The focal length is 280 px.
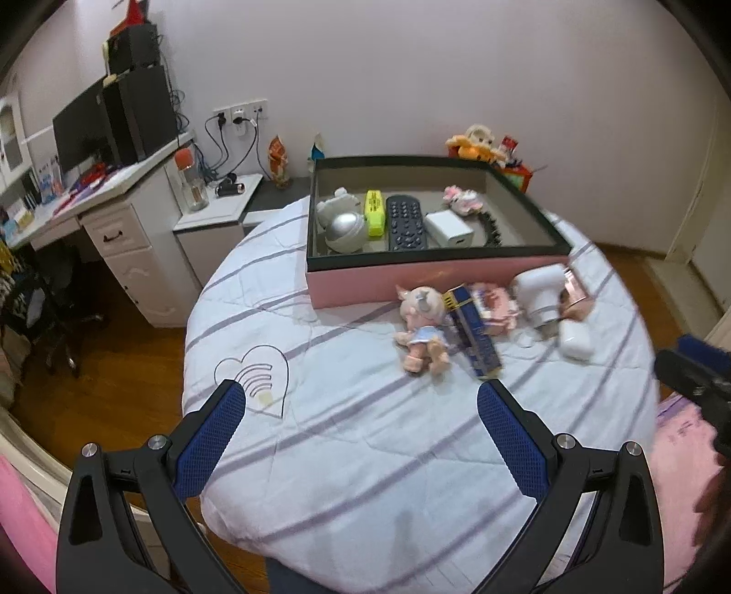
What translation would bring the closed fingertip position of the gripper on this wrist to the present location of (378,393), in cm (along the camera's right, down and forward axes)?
(1.6, 3.6, 7.6)

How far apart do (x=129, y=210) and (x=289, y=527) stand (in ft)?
3.178

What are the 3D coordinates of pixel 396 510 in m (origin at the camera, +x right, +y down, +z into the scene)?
(0.025, 0.137, 0.146)

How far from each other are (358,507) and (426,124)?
1284 mm

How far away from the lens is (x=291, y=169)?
1146 millimetres

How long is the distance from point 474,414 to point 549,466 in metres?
0.145

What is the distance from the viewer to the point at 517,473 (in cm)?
6.9

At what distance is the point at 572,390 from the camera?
192 mm

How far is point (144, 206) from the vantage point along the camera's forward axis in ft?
2.350

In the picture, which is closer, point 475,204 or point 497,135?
point 475,204

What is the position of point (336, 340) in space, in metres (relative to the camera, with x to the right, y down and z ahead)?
(-0.019, 0.034, 0.239)

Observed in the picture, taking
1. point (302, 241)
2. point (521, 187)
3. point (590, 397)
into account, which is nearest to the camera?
point (590, 397)

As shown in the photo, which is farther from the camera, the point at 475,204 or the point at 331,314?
the point at 475,204

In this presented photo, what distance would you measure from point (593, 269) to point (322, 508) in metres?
0.429

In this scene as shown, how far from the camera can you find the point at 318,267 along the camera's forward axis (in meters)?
0.231

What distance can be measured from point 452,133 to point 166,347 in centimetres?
161.6

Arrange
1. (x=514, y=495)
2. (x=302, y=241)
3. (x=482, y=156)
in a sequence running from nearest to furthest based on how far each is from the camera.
(x=514, y=495)
(x=302, y=241)
(x=482, y=156)

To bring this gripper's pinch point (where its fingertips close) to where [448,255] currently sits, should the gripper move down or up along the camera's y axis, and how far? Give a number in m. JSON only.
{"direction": "up", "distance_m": 0.074}

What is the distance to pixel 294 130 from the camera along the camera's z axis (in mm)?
1022

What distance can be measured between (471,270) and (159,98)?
1258 millimetres

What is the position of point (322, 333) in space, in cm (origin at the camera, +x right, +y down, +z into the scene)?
(-3.2, 2.9, 24.4)

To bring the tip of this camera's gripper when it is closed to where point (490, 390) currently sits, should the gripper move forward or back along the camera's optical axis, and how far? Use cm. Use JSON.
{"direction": "back", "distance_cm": 3.4}

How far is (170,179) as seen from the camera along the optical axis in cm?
83.6

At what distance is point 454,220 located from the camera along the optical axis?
317 millimetres

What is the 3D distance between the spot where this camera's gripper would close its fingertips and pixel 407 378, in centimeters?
9.7

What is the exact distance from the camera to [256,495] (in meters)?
0.152

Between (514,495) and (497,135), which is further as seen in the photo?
(497,135)
